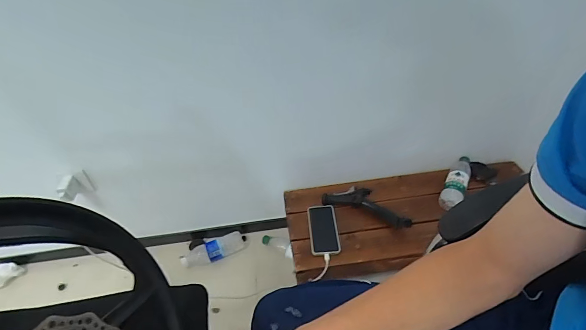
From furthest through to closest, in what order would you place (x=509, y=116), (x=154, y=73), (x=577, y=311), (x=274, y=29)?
(x=509, y=116)
(x=154, y=73)
(x=274, y=29)
(x=577, y=311)

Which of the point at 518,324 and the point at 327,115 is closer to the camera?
the point at 518,324

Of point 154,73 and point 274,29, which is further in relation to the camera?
point 154,73

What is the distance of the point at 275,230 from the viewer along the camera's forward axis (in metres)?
1.216

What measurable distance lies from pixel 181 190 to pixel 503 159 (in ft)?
3.459

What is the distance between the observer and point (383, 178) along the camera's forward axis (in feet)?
3.658

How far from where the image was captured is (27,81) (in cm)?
72.8

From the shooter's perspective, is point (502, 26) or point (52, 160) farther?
point (52, 160)

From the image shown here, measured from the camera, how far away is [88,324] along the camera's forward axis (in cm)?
35.3

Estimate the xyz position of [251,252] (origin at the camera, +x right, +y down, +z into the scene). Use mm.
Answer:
(-143, 301, 1162)

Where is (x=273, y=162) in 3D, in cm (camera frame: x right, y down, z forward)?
(-6.1, -0.8, 103.3)

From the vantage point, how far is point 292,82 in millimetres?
701

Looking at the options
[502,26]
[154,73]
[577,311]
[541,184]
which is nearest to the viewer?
[541,184]

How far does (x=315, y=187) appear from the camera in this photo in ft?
3.706

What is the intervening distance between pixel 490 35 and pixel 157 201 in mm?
1041

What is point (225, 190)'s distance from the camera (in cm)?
110.0

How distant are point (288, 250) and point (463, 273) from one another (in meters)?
0.805

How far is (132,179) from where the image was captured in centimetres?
101.5

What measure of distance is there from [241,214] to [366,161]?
465 millimetres

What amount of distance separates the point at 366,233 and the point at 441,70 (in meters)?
0.477

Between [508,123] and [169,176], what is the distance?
104.3 cm

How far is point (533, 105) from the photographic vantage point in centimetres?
98.9

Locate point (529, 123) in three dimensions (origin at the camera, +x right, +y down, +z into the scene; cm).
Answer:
(72.1, -12.8, 102.9)
